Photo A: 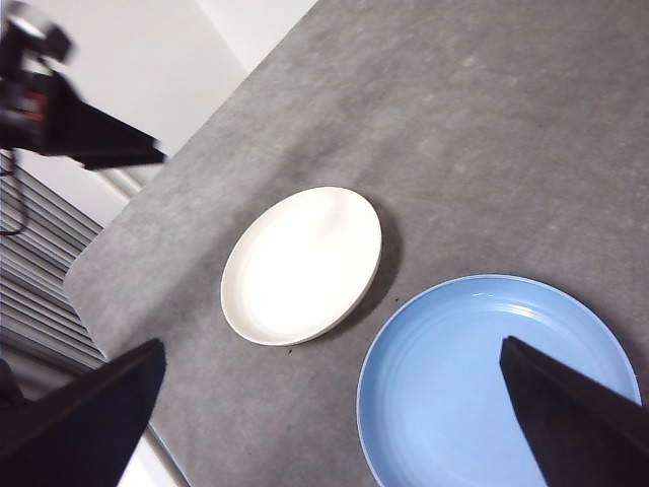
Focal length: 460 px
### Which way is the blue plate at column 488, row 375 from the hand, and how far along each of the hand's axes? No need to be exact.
5 in right / 6 in down / 8 in forward

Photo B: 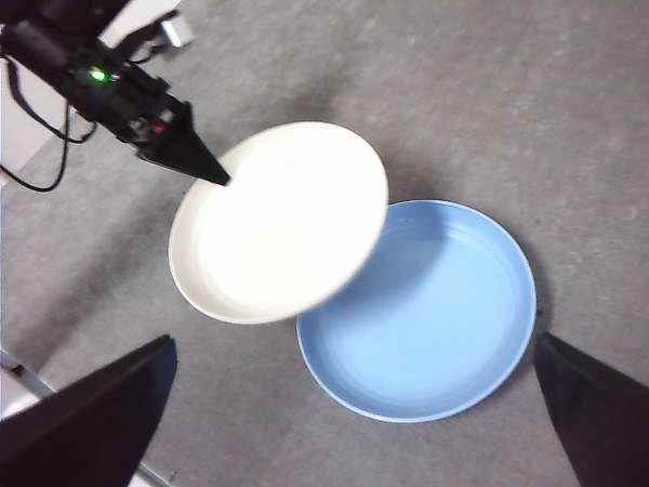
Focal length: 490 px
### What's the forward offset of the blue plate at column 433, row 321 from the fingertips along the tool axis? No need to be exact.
10 in

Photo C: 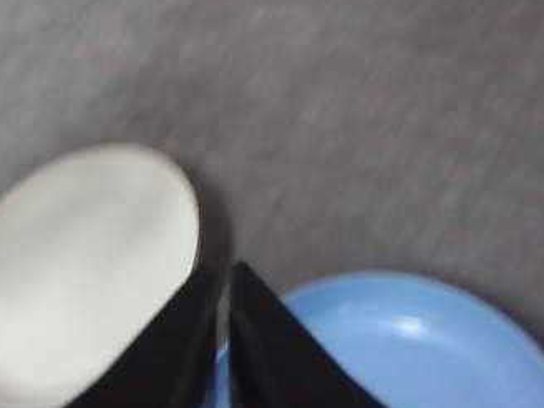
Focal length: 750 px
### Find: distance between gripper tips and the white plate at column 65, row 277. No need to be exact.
17 in

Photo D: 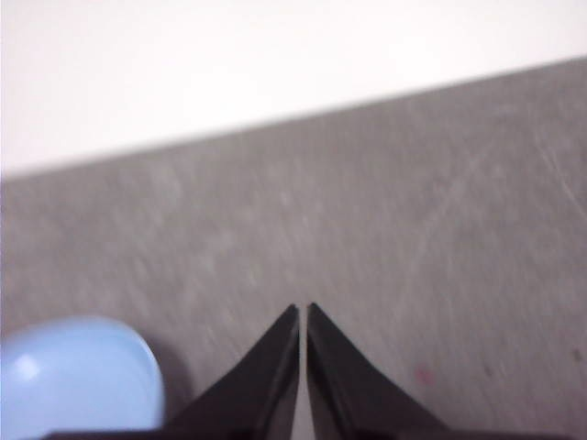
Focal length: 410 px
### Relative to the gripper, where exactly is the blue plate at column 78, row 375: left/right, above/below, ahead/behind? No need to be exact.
6 in left / 6 in down / 5 in forward

